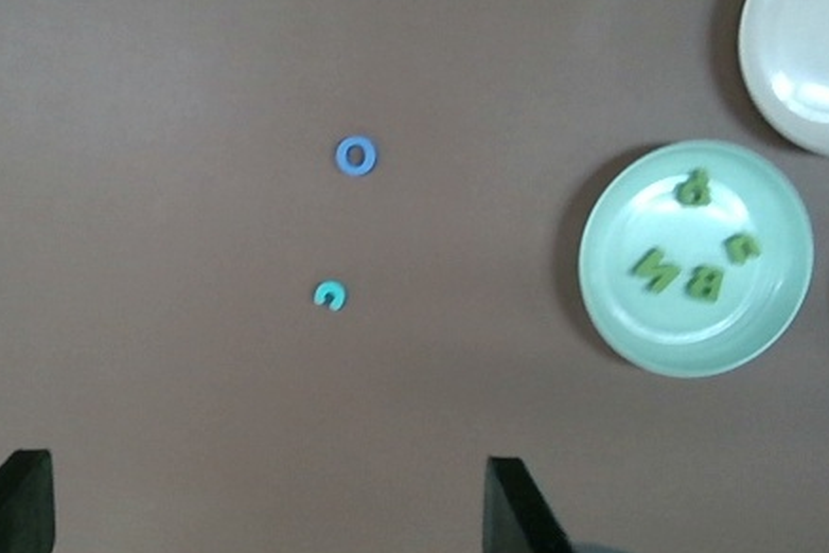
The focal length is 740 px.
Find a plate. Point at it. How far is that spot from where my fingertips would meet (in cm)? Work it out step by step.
Where the fingertips would meet: at (270, 492), depth ~ 16.4 cm
Plate: at (695, 245), depth ~ 63.0 cm
Forward = object depth - fingertip depth = 63.0 - 16.4 = 46.6 cm
Right of the fingertips ~ 33.8 cm
Down from the fingertips ~ -3.6 cm
Straight-line distance = sqrt(forward**2 + right**2 + down**2) = sqrt(46.6**2 + 33.8**2 + (-3.6)**2) = 57.7 cm
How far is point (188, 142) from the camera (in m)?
0.62
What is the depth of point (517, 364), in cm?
64.2
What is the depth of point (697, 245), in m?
0.63
